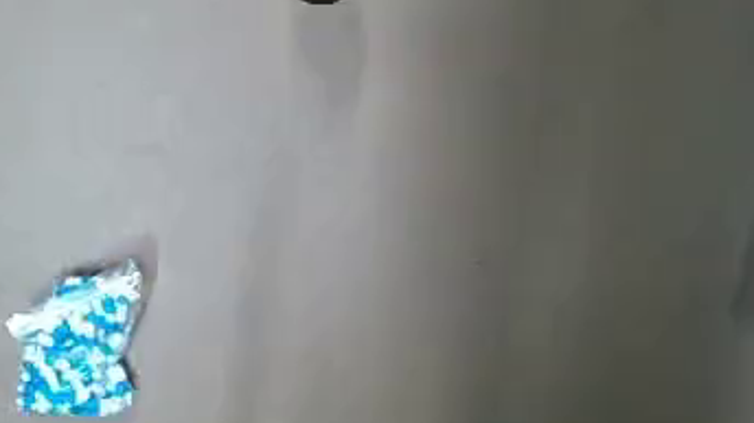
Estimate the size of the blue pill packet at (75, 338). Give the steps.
Physical size ≈ 10.4 cm
Edges: (75, 275), (75, 415)
Apparent size = 415 − 275 = 140 px
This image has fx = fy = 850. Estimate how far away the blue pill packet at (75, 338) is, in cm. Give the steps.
Distance from the camera = focal length × physical size ÷ apparent size = 850 × 10.4 ÷ 140 = 63.1 cm
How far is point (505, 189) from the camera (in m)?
0.577
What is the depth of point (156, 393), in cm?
62.5
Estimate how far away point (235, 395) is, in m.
0.622
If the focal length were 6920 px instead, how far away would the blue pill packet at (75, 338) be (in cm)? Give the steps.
Distance from the camera = focal length × physical size ÷ apparent size = 6920 × 10.4 ÷ 140 = 514.1 cm
